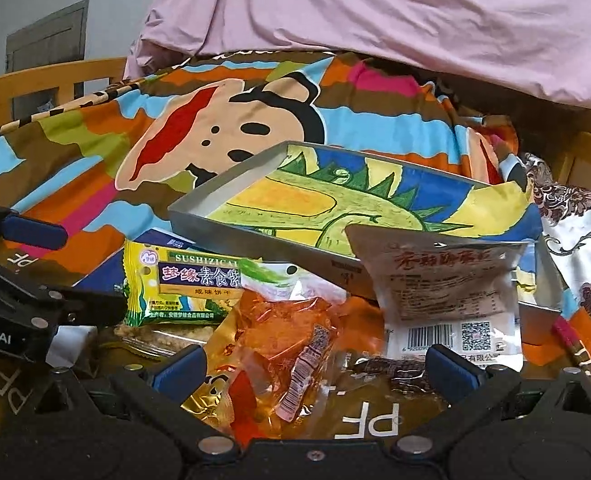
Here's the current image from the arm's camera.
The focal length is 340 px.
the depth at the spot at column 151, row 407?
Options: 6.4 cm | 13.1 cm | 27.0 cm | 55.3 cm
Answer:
6.4 cm
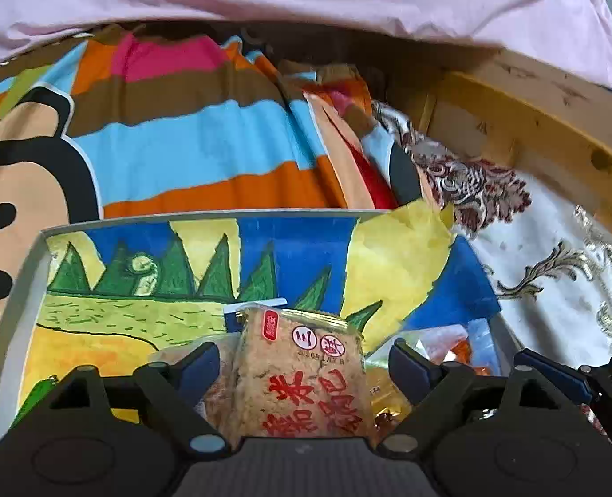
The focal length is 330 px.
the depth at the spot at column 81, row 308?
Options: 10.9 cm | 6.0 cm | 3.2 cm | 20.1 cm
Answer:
20.1 cm
